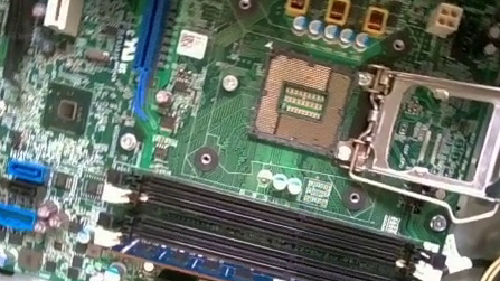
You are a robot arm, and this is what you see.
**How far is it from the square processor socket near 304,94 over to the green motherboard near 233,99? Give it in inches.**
About 1.4 inches.

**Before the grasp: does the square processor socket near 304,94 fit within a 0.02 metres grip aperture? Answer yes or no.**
no

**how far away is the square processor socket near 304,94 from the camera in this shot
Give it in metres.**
It's about 0.211 metres away.

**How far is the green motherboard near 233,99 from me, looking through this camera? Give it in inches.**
That's 8.4 inches.

